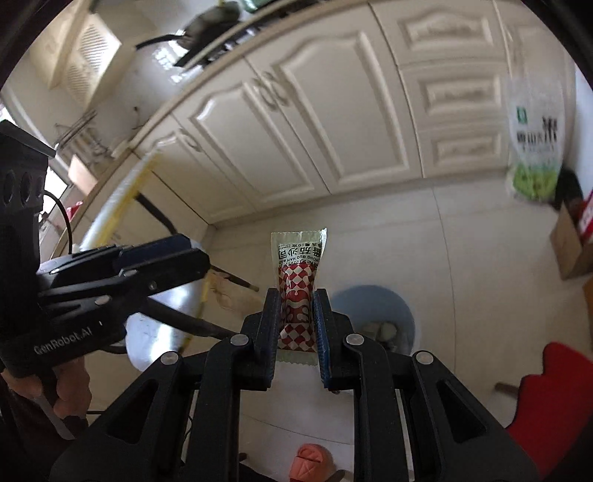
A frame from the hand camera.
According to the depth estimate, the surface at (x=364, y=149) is 0.691m from the camera.
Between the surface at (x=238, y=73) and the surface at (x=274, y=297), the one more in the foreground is the surface at (x=274, y=297).
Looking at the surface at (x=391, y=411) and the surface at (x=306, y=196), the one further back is the surface at (x=306, y=196).
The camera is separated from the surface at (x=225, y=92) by 0.587m.
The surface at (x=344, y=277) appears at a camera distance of 0.760m.
